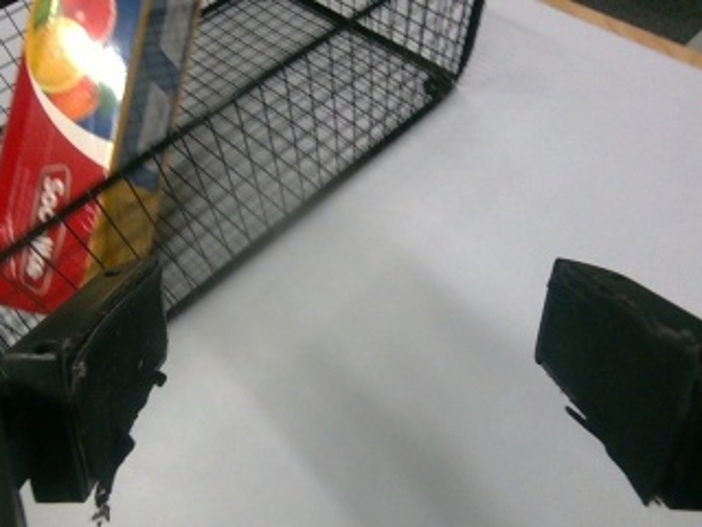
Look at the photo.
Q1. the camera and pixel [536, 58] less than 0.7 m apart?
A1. Yes.

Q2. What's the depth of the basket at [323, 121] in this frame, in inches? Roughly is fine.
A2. Approximately 12 in.

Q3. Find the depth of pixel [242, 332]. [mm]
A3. Approximately 238 mm.

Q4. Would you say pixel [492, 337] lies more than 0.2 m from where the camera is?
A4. Yes.

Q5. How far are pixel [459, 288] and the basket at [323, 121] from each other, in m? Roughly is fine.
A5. Approximately 0.14 m.

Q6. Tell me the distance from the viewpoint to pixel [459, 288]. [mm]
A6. Approximately 252 mm.

